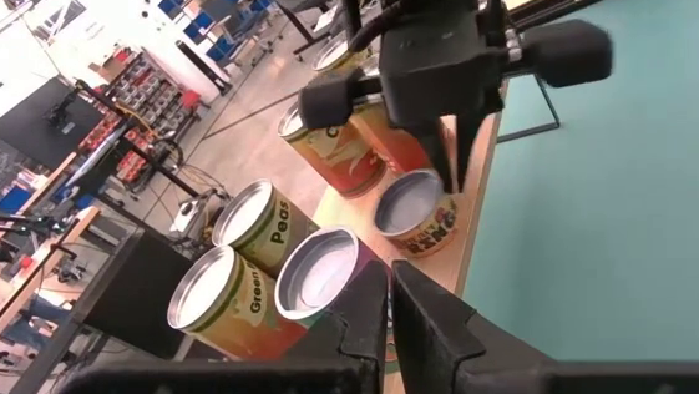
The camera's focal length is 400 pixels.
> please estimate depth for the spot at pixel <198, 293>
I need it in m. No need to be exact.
Estimated at 0.29 m.
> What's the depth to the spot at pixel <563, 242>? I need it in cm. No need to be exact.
About 40 cm from the camera.
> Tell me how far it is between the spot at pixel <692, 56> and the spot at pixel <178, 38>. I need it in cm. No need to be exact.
571 cm or so.
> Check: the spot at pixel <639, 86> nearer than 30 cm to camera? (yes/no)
no
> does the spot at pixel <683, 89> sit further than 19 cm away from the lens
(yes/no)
yes
